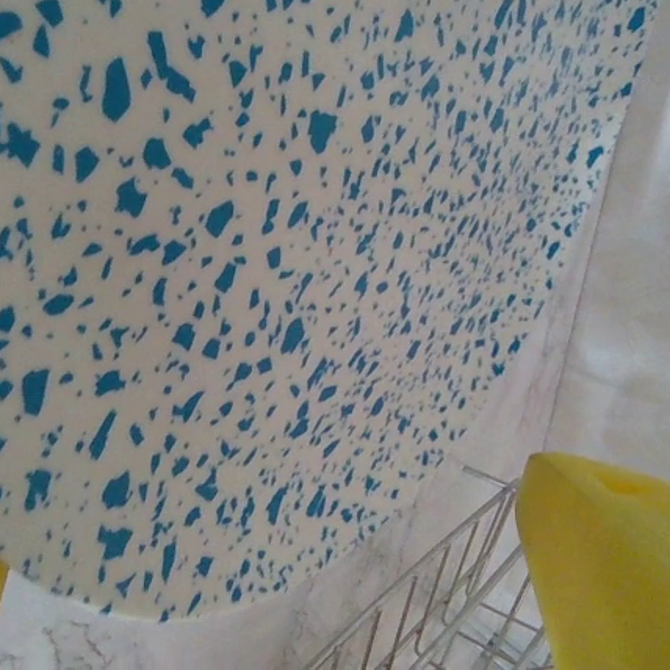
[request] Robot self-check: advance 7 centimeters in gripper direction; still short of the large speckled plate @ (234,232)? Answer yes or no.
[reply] No
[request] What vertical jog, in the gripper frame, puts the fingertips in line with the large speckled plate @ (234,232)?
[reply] Up: 2.9 centimeters
